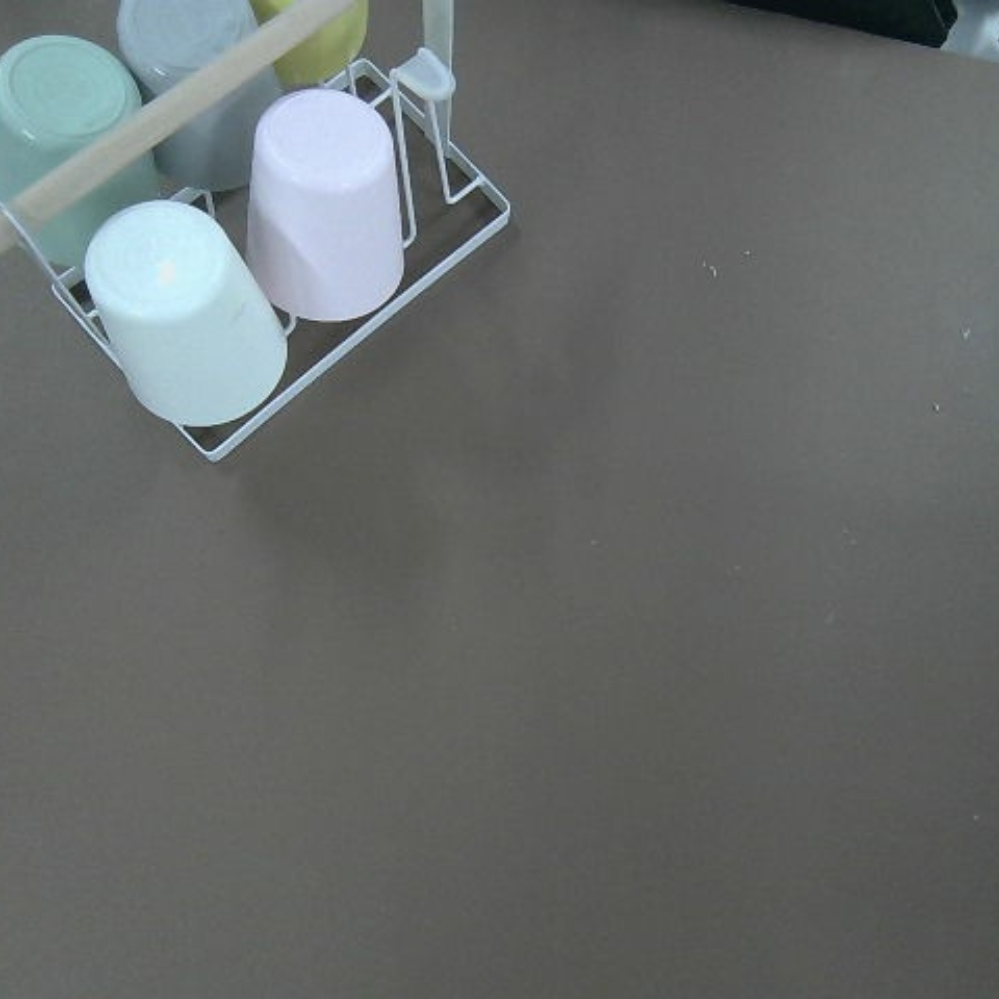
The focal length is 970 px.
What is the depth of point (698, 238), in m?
0.60
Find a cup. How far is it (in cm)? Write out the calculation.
Position in the image: (196, 338)
Opposite edges: (131, 207), (236, 417)
Size in pixels = √((236 - 131)² + (417 - 207)²) = 235 px
Actual size ≈ 10.4 cm
Depth = focal length · actual size / size in pixels = 970 · 10.4 / 235 = 42.9 cm
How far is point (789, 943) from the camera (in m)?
0.51
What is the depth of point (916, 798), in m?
0.54
